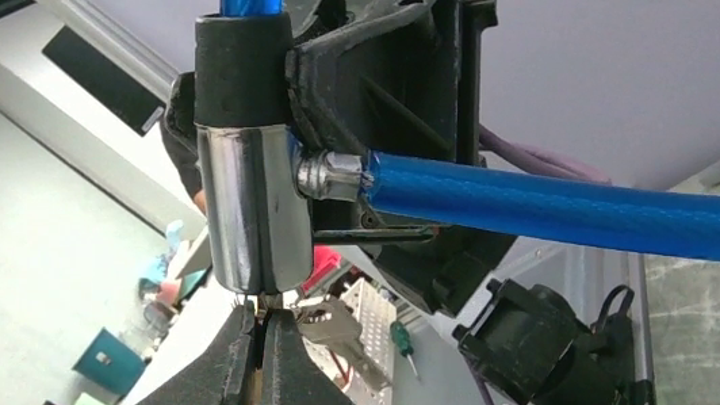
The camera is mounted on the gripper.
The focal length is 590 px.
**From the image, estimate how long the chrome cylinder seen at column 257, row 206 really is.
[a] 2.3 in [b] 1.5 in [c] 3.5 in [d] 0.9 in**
b

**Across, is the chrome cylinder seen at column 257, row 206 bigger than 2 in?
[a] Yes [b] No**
b

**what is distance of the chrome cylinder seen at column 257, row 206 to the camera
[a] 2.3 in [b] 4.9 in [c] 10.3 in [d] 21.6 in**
b

